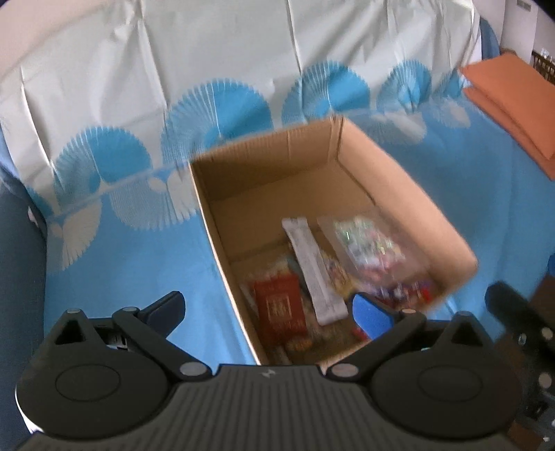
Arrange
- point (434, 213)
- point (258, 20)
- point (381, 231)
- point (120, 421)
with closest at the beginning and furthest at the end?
point (120, 421)
point (434, 213)
point (381, 231)
point (258, 20)

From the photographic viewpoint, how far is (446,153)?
55.0cm

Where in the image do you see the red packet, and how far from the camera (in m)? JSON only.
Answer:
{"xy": [279, 307], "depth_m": 0.322}

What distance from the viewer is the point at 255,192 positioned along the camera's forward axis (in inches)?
18.66

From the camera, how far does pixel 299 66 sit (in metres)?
0.533

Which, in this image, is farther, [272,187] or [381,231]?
[272,187]

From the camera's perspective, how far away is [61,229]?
0.488 meters

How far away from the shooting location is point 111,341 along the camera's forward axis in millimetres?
80

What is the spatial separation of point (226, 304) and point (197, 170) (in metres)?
0.218

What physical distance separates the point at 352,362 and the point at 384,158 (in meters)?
0.373

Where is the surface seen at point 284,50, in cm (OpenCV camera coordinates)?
(3.1, -42.5, 49.7)

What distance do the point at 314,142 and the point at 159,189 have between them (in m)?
0.346

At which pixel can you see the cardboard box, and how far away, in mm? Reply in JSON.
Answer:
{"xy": [409, 194], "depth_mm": 338}

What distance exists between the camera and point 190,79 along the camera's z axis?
0.470m

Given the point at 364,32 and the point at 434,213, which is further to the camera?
the point at 364,32

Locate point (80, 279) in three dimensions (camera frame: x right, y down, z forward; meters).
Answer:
(-0.391, 0.097, 0.419)

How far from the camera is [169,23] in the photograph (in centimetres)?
37.2

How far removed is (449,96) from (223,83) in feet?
2.786

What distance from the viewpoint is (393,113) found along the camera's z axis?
0.637 metres
